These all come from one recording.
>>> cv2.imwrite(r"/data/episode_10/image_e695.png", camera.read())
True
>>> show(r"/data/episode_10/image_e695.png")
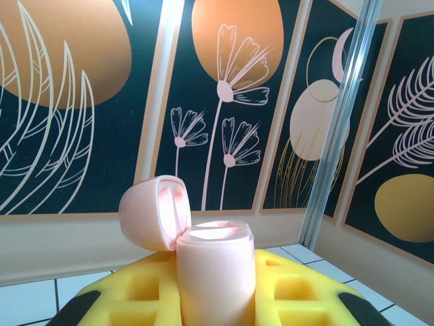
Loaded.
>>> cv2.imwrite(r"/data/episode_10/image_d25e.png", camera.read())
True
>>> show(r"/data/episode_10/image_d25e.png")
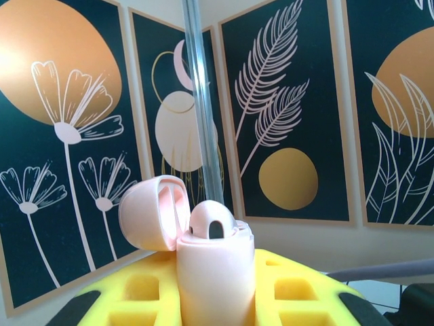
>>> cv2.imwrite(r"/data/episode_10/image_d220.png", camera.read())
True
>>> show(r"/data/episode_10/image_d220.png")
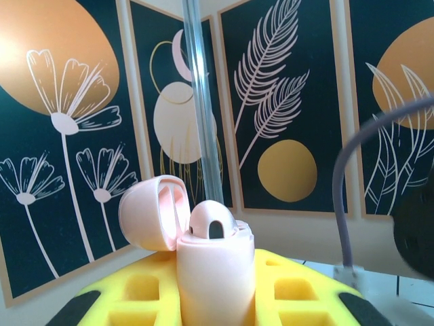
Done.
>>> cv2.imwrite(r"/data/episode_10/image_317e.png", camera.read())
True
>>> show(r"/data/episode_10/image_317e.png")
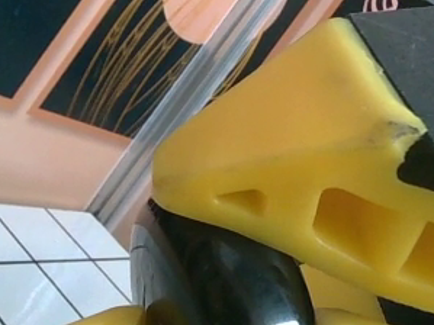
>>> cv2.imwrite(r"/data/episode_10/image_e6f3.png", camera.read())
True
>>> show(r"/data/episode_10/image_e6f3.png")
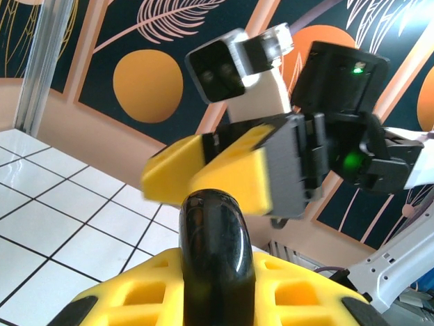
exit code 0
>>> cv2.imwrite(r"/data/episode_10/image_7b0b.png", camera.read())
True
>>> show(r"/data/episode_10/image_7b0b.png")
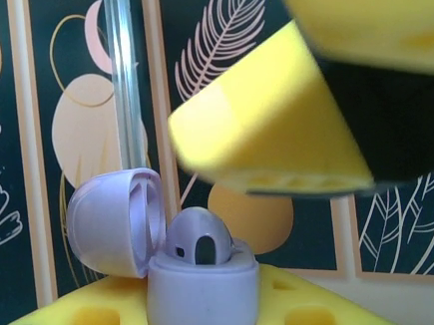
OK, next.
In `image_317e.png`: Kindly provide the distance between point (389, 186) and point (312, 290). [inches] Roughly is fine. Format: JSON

{"answer_in": 3}

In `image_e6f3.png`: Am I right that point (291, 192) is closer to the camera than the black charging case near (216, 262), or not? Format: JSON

{"answer": false}

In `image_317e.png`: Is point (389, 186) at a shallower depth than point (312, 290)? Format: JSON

{"answer": true}

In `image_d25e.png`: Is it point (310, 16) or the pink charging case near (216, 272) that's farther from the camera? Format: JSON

{"answer": "point (310, 16)"}

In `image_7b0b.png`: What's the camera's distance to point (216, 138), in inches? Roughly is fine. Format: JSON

{"answer_in": 4}

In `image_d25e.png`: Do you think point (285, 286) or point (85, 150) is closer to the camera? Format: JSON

{"answer": "point (285, 286)"}

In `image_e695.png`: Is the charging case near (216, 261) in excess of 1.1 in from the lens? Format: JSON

{"answer": true}

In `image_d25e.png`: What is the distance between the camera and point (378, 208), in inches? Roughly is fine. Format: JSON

{"answer_in": 25}

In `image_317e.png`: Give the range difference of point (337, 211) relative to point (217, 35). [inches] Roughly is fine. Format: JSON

{"answer_in": -29}

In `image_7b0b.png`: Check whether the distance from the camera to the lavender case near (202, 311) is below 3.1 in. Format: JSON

{"answer": true}

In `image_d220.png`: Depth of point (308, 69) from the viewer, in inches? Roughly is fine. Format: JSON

{"answer_in": 27}

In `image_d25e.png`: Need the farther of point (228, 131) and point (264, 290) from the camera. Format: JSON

{"answer": "point (228, 131)"}

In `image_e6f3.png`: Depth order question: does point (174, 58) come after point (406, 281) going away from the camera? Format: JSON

{"answer": true}

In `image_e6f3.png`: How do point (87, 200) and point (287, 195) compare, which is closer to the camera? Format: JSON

{"answer": "point (287, 195)"}

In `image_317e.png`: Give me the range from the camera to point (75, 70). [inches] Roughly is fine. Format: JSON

{"answer_in": 26}

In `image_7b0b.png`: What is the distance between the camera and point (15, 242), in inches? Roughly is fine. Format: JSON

{"answer_in": 24}

